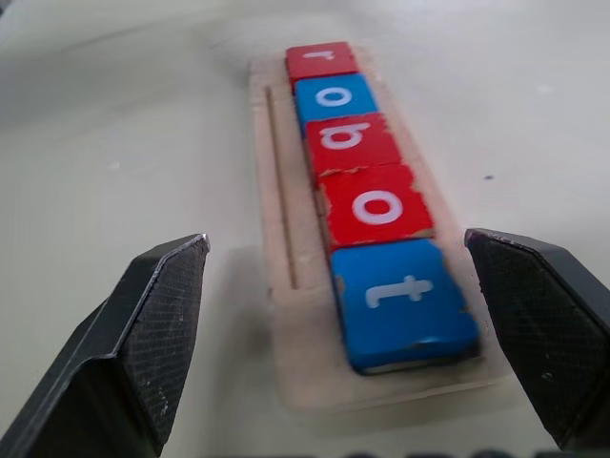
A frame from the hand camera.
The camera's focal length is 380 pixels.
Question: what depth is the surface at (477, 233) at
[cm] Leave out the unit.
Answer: 9.5

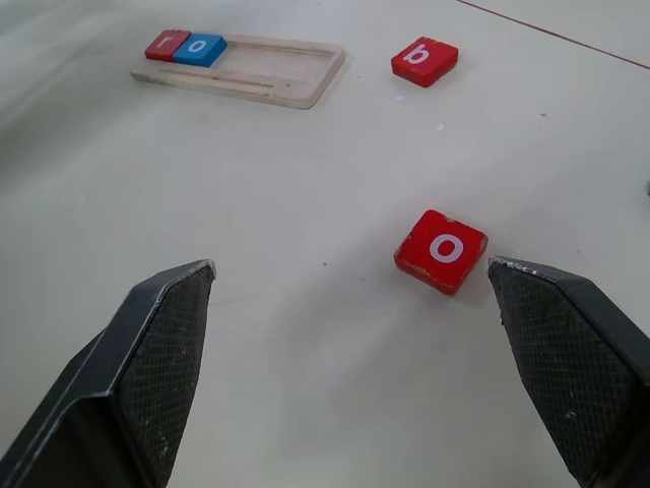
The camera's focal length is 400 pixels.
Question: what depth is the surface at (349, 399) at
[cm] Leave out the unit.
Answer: 15.2

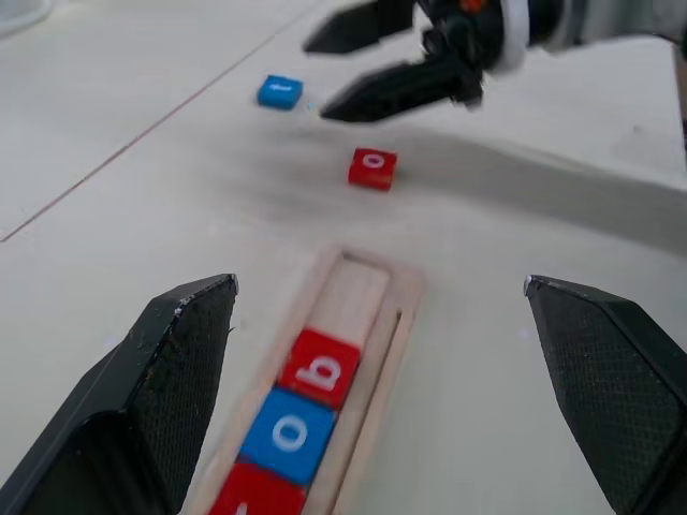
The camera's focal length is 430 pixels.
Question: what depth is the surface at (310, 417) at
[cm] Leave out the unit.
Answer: 18.1

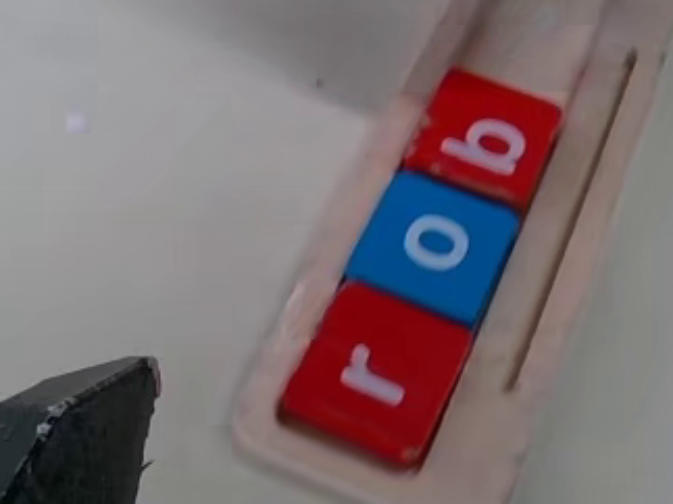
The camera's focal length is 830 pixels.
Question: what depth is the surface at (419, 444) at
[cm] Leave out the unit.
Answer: 16.2

